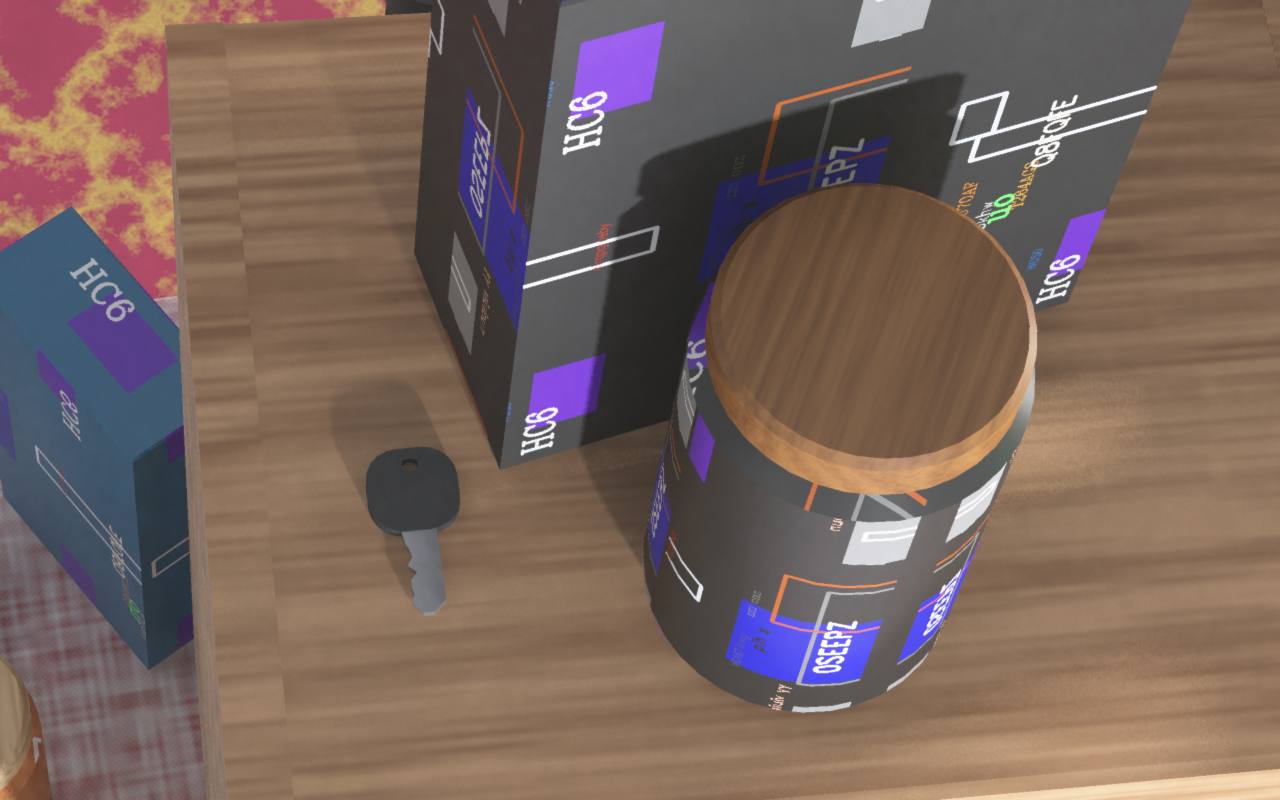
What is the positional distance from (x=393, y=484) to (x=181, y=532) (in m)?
0.345

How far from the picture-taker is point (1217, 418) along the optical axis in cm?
88.5

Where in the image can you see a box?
(97, 430)

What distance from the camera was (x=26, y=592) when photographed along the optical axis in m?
1.268

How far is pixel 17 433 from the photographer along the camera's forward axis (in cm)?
121.1

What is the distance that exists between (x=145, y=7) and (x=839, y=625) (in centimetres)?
160.4

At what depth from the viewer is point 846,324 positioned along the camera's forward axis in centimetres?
73.8

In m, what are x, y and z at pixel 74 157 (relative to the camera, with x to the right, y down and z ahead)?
(-0.366, -0.157, 2.256)

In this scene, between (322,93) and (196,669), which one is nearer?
(322,93)

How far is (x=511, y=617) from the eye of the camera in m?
0.841

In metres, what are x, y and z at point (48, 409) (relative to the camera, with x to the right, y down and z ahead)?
(-0.196, 0.003, 1.158)

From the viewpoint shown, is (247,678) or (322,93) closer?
(247,678)

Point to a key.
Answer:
(416, 513)

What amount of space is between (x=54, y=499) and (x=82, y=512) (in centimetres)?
2.6

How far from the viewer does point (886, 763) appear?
0.833 metres

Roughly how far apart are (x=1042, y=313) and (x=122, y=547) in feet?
1.340

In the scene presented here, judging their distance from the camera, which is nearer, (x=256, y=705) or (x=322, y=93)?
(x=256, y=705)

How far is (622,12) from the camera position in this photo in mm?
691

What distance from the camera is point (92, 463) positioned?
1152 mm
